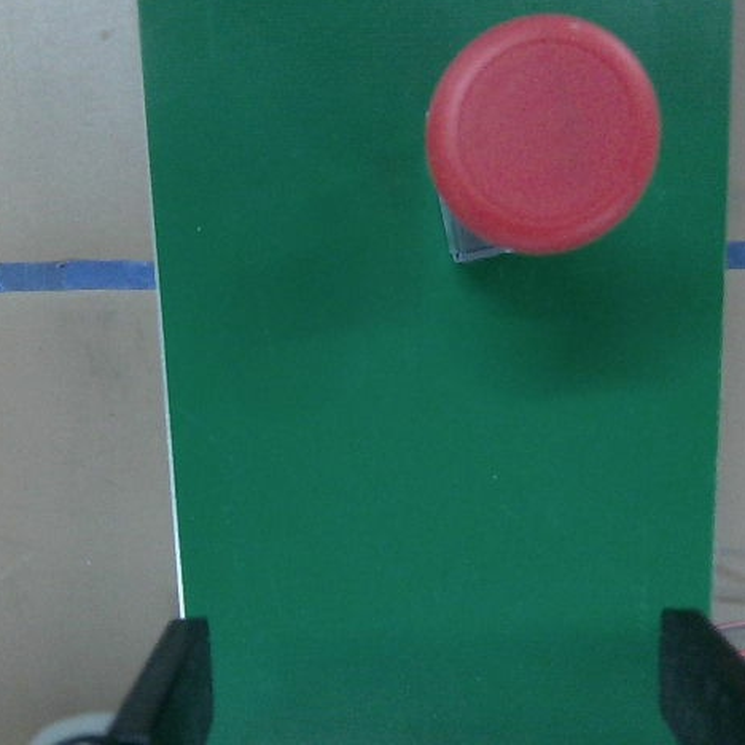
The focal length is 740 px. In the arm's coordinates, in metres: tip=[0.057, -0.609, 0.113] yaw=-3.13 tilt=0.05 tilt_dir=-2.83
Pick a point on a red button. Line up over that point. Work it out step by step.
Red button: pixel (543, 131)
Spot straight below the gripper: (411, 556)
Offset right in the image: about 0.019 m
Offset up in the image: about 0.100 m
Image right, in the arm's axes = (cos(yaw), sin(yaw)) = (cos(-3.13), sin(-3.13)) = (-1.000, -0.012)
Image up, in the arm's axes = (-sin(yaw), cos(yaw)) = (0.012, -1.000)
Move = offset right * image right + offset up * image up = 0.019 * (-1.000, -0.012) + 0.100 * (0.012, -1.000) = (-0.018, -0.100) m
New position = tip + move = (0.057, -0.609) + (-0.018, -0.100) = (0.039, -0.709) m
Length of the move = sqrt((-0.018)^2 + (-0.100)^2) = 0.102 m
Lined up before the move (within 0.02 m)? 0.102 >= 0.02, so no
